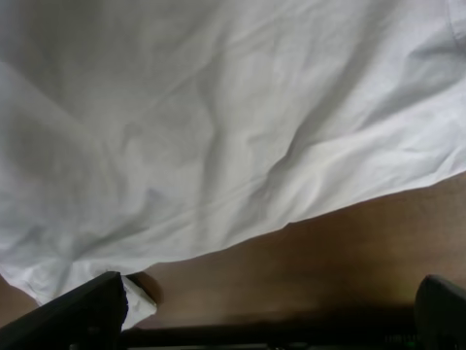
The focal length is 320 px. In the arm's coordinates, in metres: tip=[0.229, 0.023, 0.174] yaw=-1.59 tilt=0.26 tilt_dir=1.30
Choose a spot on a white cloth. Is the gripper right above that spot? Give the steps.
White cloth: at (182, 122)
Where the gripper would land: (328, 140)
Offset right in the image: about -0.132 m
Offset up in the image: about 0.007 m
Image right, in the arm's axes = (cos(yaw), sin(yaw)) = (cos(-1.59), sin(-1.59)) = (-0.019, -1.000)
Image up, in the arm's axes = (-sin(yaw), cos(yaw)) = (1.000, -0.019)
Move = offset right * image right + offset up * image up = -0.132 * (-0.019, -1.000) + 0.007 * (1.000, -0.019) = (0.010, 0.132) m
Goal = tip + move = (0.229, 0.023) + (0.010, 0.132) = (0.239, 0.155) m
Distance to move = sqrt(0.010^2 + 0.132^2) = 0.132 m
Lined up (within 0.02 m)? 0.132 >= 0.02, so no
